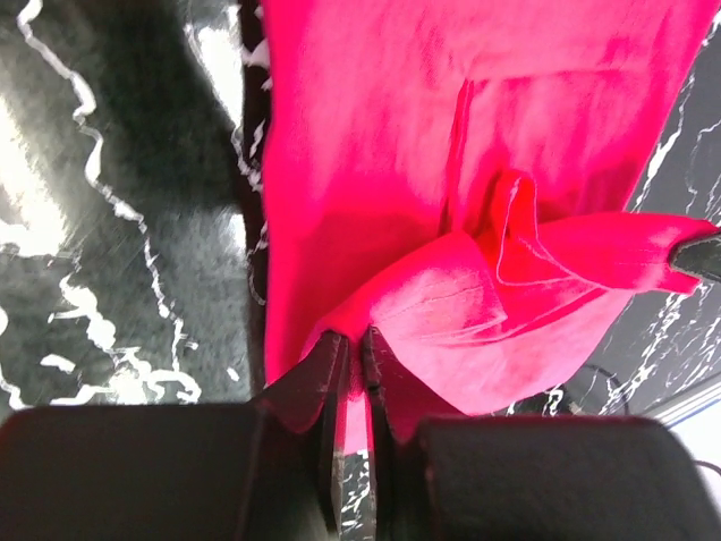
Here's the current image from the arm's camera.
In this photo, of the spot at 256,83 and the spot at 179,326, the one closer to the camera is the spot at 256,83.
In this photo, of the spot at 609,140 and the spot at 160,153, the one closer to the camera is the spot at 160,153.
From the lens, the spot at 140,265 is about 157 millimetres away.
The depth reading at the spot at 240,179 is 155 millimetres.
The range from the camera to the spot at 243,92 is 139 millimetres.
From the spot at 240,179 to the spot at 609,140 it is 174 millimetres.
